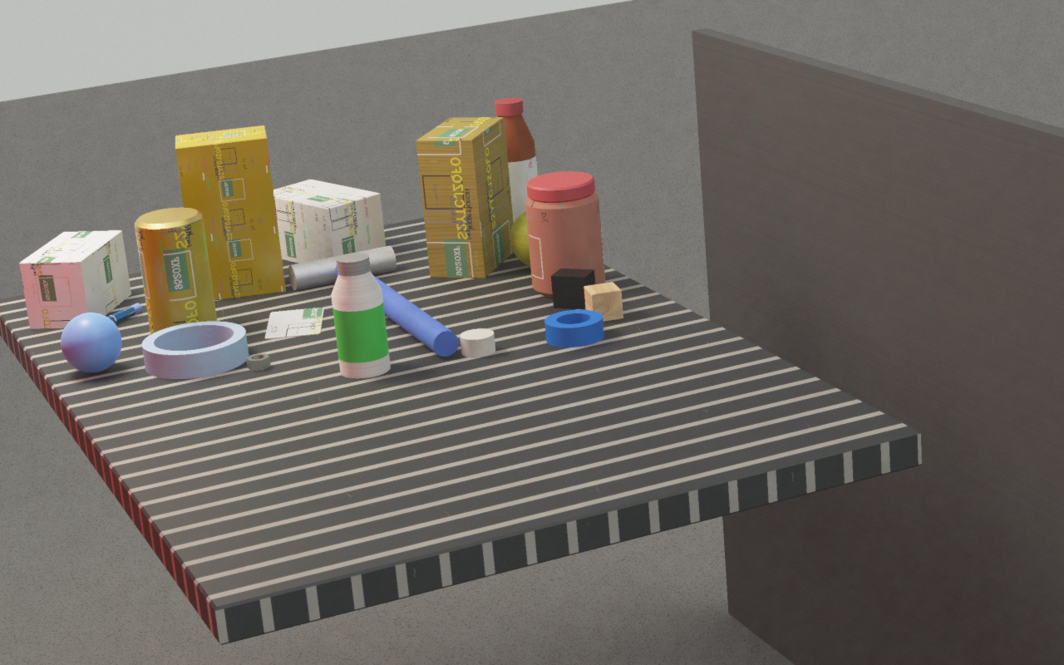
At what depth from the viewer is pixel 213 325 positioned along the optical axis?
6.905 feet

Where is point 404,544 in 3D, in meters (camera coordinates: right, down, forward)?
(-0.095, 0.157, 1.623)

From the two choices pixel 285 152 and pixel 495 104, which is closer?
pixel 495 104

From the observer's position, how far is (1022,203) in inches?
80.34

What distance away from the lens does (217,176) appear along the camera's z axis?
2.23 m

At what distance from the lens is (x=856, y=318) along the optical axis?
2373 mm

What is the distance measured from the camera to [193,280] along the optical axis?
6.953 ft

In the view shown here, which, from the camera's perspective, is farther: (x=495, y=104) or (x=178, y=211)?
(x=495, y=104)

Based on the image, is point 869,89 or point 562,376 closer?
point 562,376

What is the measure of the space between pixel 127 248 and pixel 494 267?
2690 mm

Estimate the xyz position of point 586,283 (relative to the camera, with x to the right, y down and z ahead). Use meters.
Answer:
(0.053, -0.047, 2.122)

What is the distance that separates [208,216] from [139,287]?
0.15 m

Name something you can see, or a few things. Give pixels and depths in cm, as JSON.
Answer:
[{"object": "box", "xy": [233, 208], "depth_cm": 224.0}]

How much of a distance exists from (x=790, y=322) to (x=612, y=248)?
6.549 feet

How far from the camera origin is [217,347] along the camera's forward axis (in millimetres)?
2035

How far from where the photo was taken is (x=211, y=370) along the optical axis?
2.03 meters

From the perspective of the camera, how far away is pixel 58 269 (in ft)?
7.21

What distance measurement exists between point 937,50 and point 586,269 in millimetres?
4179
